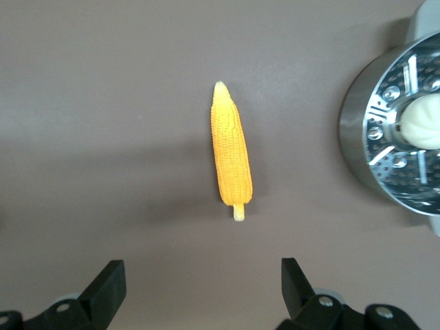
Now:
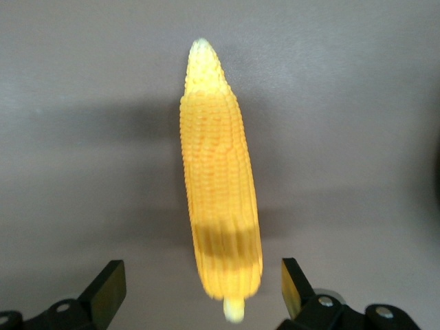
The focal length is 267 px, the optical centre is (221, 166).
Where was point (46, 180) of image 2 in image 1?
[141, 150]
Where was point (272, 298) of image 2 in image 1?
[262, 216]
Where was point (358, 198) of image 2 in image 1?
[303, 154]
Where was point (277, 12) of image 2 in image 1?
[255, 65]
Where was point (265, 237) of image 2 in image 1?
[256, 178]
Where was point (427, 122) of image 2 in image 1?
[333, 114]
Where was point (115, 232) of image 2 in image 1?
[175, 178]
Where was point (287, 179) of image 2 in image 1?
[265, 145]
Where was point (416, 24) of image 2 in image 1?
[320, 68]
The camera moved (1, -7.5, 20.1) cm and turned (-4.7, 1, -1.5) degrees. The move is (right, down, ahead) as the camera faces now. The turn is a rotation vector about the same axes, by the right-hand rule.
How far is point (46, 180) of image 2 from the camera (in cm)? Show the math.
In image 1: (141, 150)
Lens distortion: small
Without the rotation = (141, 150) rotated by (4.7, -1, 1.5) degrees = (136, 126)
Shift in x = 136 − 46 = 90 px
Pixels from centre = 136 − 221 = -85 px
Depth = (focal length × move right − pixels from centre × move ahead) / shift = (267 × 1 − (-85) × 20.1) / 90 = (267 − (-1708.5)) / 90 = 1975.5 / 90 = 21.9 cm
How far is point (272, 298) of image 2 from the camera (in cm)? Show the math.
In image 1: (262, 216)
Lens distortion: small
Without the rotation = (262, 216) rotated by (4.7, -1, 1.5) degrees = (256, 195)
Shift in y = 195 − 298 = -103 px
Pixels from centre = 195 − 166 = 29 px
Depth = (focal length × move down − pixels from centre × move ahead) / shift = (267 × (-7.5) − 29 × 20.1) / (-103) = (-2002.5 − 582.9) / (-103) = -2585.4 / (-103) = 25.1 cm
